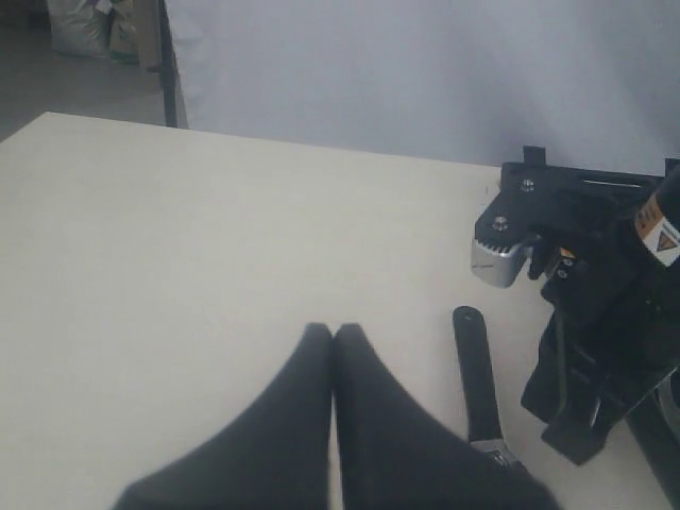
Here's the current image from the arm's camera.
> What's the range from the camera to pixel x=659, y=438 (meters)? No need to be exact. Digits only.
0.32
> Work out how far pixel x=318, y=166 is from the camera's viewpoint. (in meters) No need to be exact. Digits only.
0.59
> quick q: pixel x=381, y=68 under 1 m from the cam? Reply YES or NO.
YES
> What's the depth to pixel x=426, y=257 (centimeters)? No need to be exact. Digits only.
46
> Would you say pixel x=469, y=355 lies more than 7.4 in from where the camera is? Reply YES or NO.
YES
